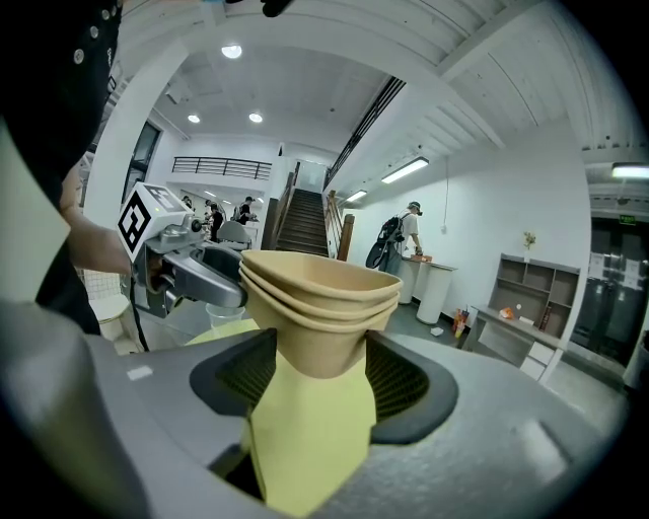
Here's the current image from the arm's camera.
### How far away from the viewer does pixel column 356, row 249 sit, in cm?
474.9 cm.

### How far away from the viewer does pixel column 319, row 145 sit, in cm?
510.6 cm.

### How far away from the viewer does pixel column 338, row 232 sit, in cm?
339.6 cm.

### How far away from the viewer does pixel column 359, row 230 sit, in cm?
475.2 cm.

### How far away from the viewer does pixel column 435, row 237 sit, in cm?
198.9 cm.

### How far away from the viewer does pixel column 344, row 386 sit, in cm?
30.0 cm.

